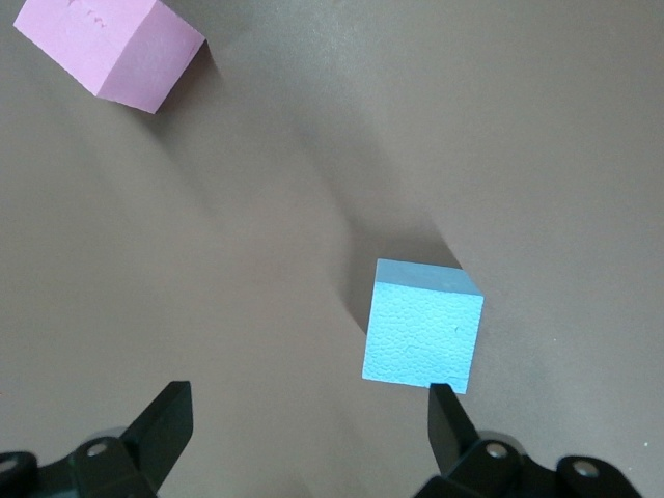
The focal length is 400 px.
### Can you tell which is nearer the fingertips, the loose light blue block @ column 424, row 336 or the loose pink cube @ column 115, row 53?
the loose light blue block

